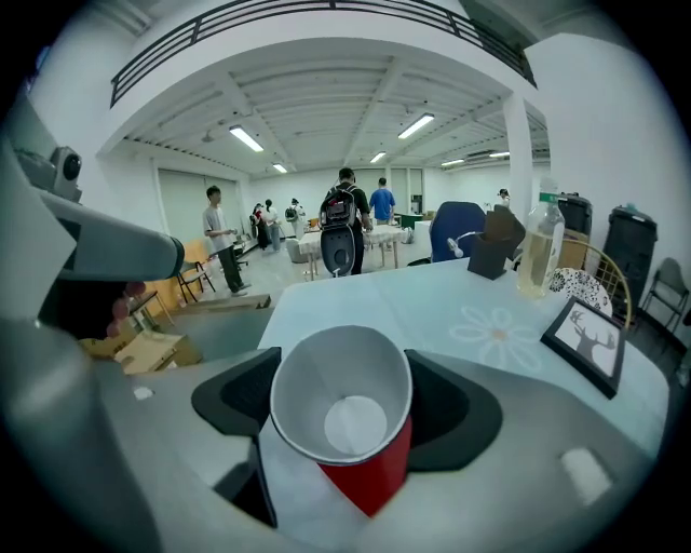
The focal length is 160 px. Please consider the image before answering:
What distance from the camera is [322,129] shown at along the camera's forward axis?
9.097 ft

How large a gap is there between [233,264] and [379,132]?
13.385 feet

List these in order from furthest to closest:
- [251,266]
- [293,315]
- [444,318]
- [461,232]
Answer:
1. [251,266]
2. [461,232]
3. [293,315]
4. [444,318]

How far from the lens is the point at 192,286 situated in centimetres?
235.6

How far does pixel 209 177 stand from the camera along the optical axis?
331.1 cm

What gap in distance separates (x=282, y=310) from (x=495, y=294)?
0.444 meters

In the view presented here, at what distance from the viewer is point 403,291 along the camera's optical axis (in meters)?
0.334

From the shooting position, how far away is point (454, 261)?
436 millimetres

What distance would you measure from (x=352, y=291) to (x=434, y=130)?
455.8 centimetres

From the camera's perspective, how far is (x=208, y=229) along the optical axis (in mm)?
1887

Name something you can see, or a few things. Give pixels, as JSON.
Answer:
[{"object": "cup", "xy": [341, 398]}]

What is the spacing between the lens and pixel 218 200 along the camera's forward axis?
1.855 m

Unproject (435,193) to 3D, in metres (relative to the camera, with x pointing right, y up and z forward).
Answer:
(3.084, 2.652, 4.804)

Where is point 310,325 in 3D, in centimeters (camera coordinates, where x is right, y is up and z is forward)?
(-5.8, -9.1, 26.9)

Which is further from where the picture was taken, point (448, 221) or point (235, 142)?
point (235, 142)

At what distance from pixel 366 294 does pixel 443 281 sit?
186 millimetres

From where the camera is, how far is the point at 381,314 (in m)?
0.274

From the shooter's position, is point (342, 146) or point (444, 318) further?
point (342, 146)
